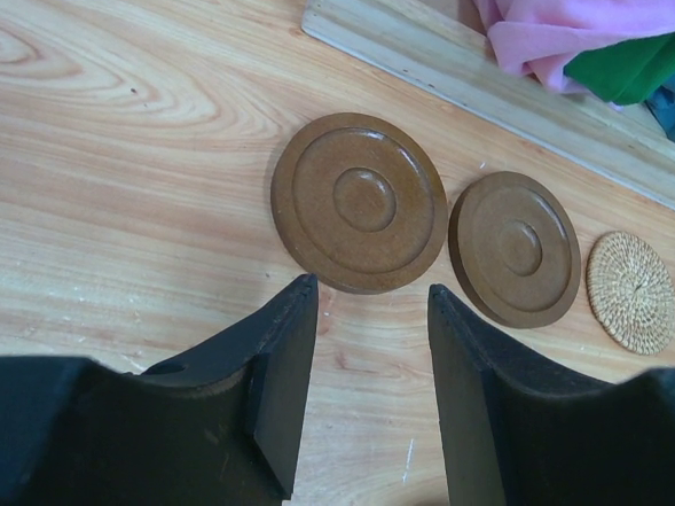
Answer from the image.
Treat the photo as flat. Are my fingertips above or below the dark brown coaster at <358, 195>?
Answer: below
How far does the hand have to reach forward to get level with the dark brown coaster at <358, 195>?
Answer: 105 millimetres
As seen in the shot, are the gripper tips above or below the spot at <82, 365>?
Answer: above
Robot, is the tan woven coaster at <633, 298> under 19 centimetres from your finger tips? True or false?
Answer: false
